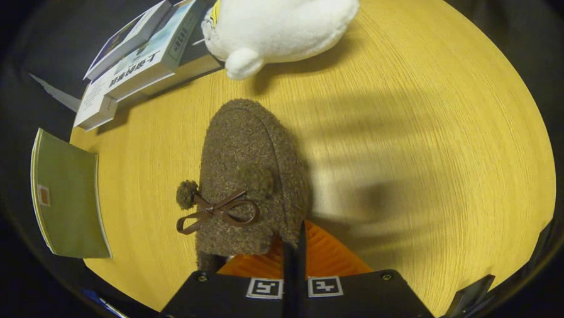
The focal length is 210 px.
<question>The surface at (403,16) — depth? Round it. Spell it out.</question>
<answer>twenty-one centimetres</answer>
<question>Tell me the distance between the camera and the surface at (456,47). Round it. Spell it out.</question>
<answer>eighteen centimetres</answer>
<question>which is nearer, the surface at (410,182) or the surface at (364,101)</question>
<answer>the surface at (410,182)</answer>
